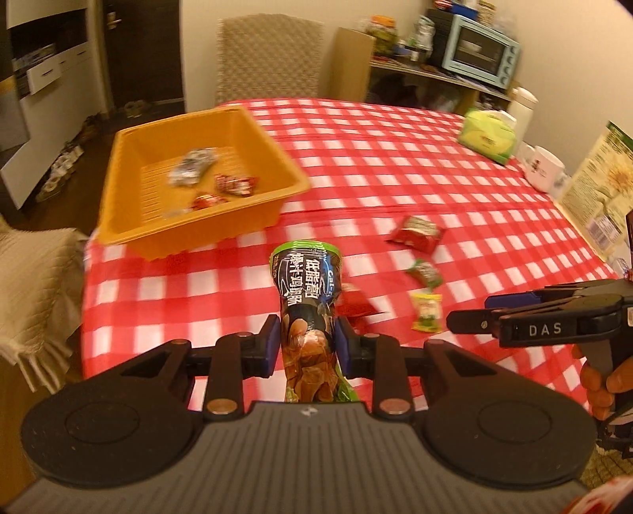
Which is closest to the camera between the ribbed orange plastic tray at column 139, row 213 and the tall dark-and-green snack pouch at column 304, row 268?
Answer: tall dark-and-green snack pouch
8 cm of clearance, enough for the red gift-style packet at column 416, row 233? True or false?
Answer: True
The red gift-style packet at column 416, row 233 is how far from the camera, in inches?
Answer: 13.0
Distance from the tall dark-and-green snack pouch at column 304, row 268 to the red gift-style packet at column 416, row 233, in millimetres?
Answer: 209
